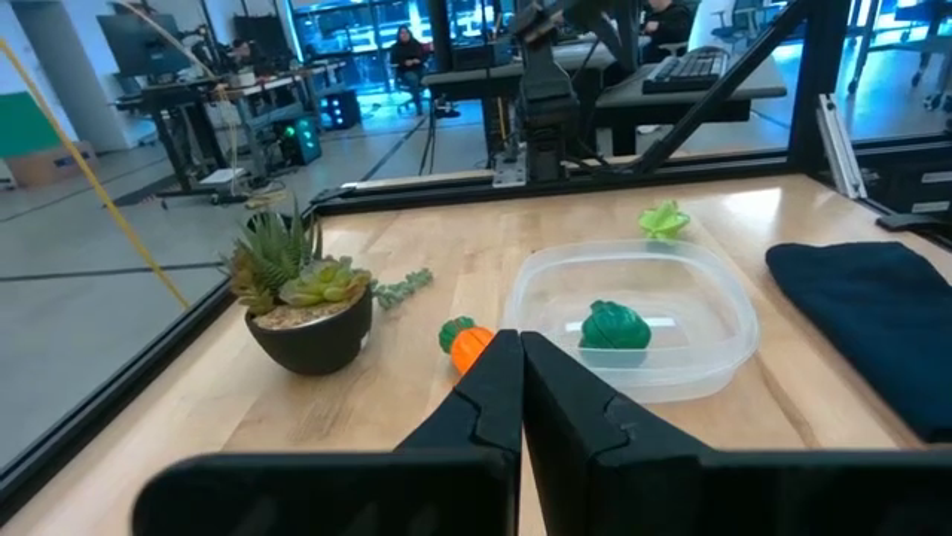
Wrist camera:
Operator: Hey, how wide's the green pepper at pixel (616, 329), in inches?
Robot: 1.7 inches
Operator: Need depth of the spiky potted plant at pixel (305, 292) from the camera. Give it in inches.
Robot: 14.9 inches
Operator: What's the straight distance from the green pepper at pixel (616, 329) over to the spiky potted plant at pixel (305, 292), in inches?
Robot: 9.3 inches
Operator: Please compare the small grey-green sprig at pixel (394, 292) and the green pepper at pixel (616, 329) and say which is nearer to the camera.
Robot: The green pepper
